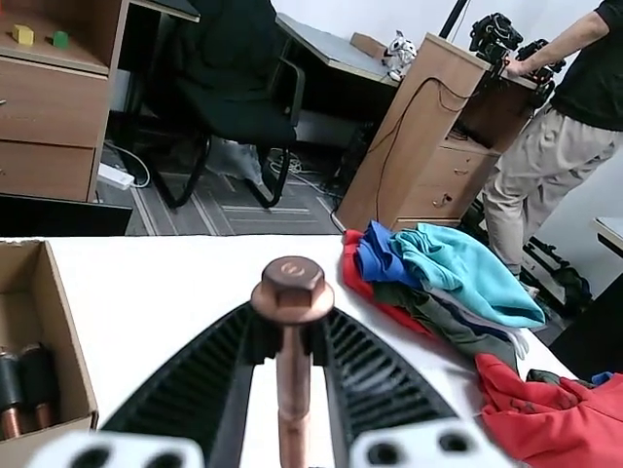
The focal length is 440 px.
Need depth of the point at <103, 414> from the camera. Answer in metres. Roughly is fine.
0.29m.
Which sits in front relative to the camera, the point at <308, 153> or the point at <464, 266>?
The point at <464, 266>.
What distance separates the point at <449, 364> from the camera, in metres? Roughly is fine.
0.48m.
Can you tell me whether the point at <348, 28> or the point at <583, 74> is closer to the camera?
The point at <583, 74>.
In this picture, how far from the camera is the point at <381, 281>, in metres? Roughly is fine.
0.49m.
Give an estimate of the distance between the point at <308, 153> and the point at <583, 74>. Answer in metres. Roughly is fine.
1.41m.
